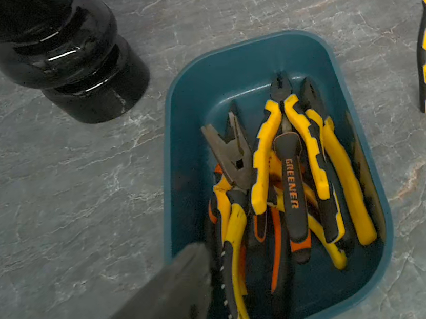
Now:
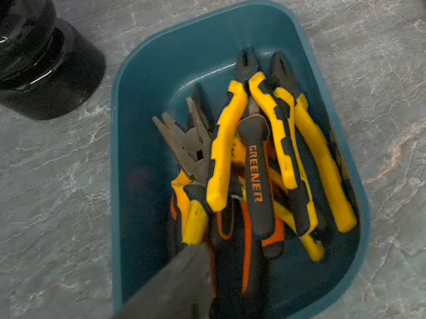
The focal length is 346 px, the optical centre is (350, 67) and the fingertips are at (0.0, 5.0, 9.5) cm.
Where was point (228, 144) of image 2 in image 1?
[267, 156]
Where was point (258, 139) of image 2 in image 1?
[293, 153]
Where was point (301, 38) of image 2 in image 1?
[334, 66]
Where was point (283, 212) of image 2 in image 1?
[312, 221]
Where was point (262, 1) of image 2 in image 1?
[297, 31]
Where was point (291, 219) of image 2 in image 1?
[320, 227]
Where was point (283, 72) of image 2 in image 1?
[313, 96]
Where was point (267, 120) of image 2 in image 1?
[300, 137]
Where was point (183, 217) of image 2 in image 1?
[224, 218]
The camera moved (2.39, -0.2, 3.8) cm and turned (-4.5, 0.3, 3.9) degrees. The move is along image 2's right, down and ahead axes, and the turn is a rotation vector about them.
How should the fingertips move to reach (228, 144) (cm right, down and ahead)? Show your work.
Match in image 1: (267, 156)
Lens distortion: small
Without the rotation = (267, 156) rotated by (4.5, -0.3, -3.9) degrees = (272, 133)
Parallax in x = 272 − 228 = 44 px
Pixels from centre = 272 − 350 = -78 px
Depth = (focal length × move right − pixels from centre × move ahead) / parallax = (346 × 2.39 − (-78) × 3.8) / 44 = (826.94 − (-296.4)) / 44 = 1123.34 / 44 = 25.5 cm
Right of the camera ≈ -9.0 cm
Down from the camera ≈ 5.3 cm
From the fingertips = (right, down, depth) − fingertips = (-9.0, 5.3, 25.5) − (0.0, 5.0, 9.5) = (-9.0, 0.3, 16.0) cm
Is that point where the fingertips would close? no
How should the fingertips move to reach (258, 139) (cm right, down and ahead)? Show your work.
Match in image 1: (293, 153)
Lens distortion: small
Without the rotation = (293, 153) rotated by (4.5, -0.3, -3.9) degrees = (297, 128)
Parallax in x = 297 − 258 = 39 px
Pixels from centre = 297 − 350 = -53 px
Depth = (focal length × move right − pixels from centre × move ahead) / parallax = (346 × 2.39 − (-53) × 3.8) / 39 = (826.94 − (-201.4)) / 39 = 1028.34 / 39 = 26.4 cm
Right of the camera ≈ -7.0 cm
Down from the camera ≈ 5.1 cm
From the fingertips = (right, down, depth) − fingertips = (-7.0, 5.1, 26.4) − (0.0, 5.0, 9.5) = (-7.0, 0.1, 16.9) cm
Is that point where the fingertips would close? no
